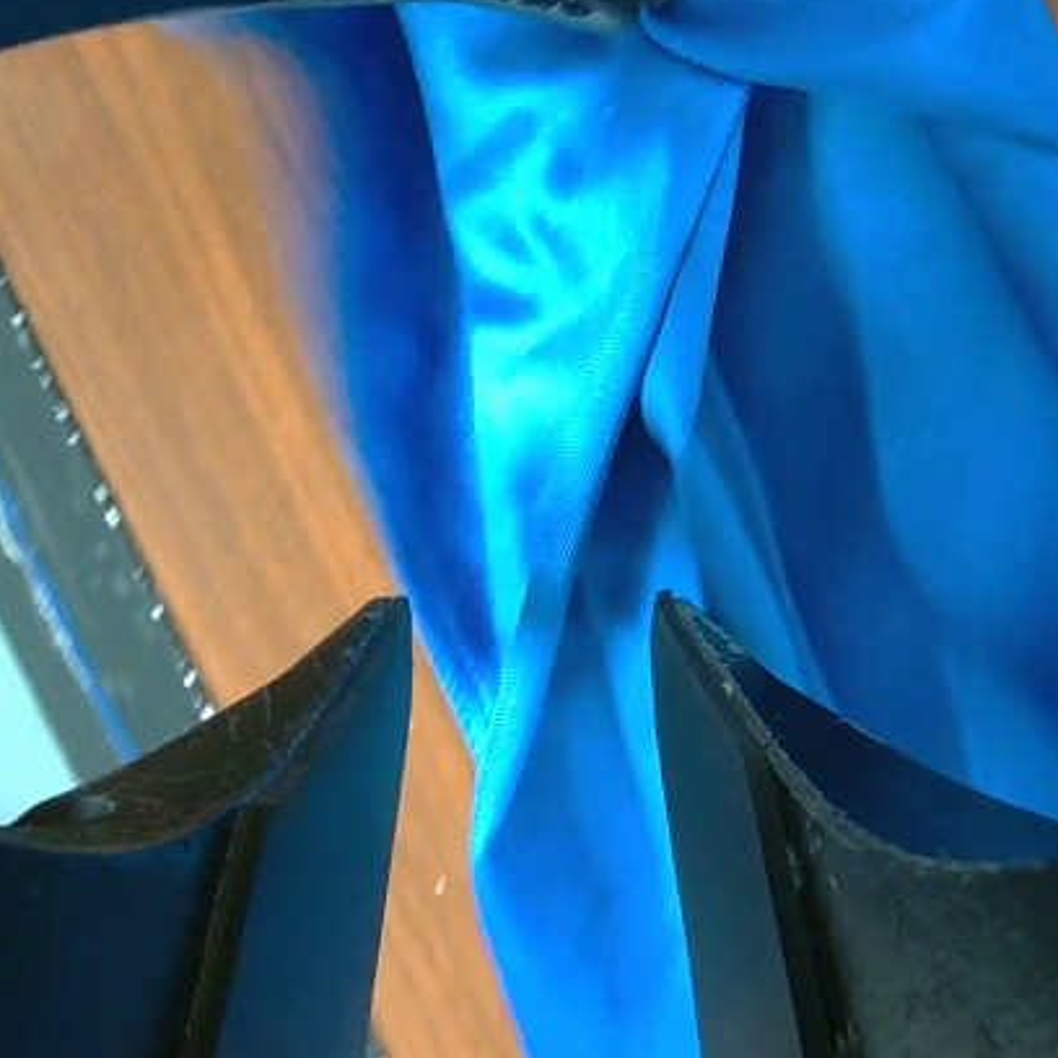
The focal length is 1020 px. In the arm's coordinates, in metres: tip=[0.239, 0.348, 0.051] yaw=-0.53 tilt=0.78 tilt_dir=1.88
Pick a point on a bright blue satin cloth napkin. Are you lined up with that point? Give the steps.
Bright blue satin cloth napkin: at (742, 304)
Going straight down, the gripper lands at: (547, 605)
Error right in the image ≈ 0.015 m
Error up in the image ≈ 0.042 m
Image right, in the arm's axes = (cos(yaw), sin(yaw)) = (cos(-0.53), sin(-0.53)) = (0.863, -0.506)
Image up, in the arm's axes = (-sin(yaw), cos(yaw)) = (0.506, 0.863)
Move = error right × image right + error up × image up = 0.015 × (0.863, -0.506) + 0.042 × (0.506, 0.863) = (0.034, 0.029) m
Target = tip + move = (0.239, 0.348) + (0.034, 0.029) = (0.273, 0.377) m
Length of the move = √(0.034² + 0.029²) = 0.045 m
Lined up (within 0.02 m)? 0.045 ≥ 0.02, so no
